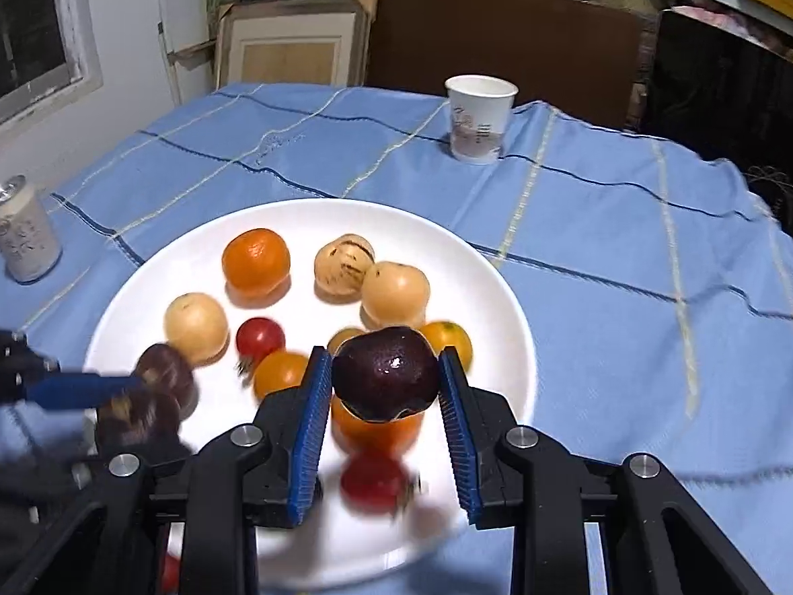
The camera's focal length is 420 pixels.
Using top-left origin pixel coordinates, which of the red tomato at pixel (257, 337) or the paper cup has the minimum vertical coordinate? the paper cup
Suppose the red tomato at pixel (257, 337) gets nudged to the right in the picture; would it end up more centred? yes
After rotating the photo 90 degrees clockwise, is the red tomato at pixel (257, 337) lower or higher than the paper cup? higher
Using a heat-style depth colormap where near is light and far is dark, would the red tomato at pixel (257, 337) or the paper cup be the lighter patch? Answer the red tomato at pixel (257, 337) or the paper cup. the red tomato
